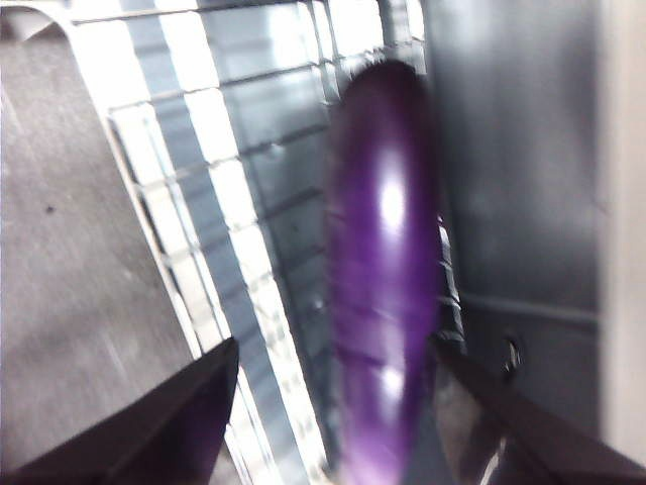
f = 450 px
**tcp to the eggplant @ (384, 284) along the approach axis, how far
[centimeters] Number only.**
3.2

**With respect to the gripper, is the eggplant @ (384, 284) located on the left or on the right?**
right

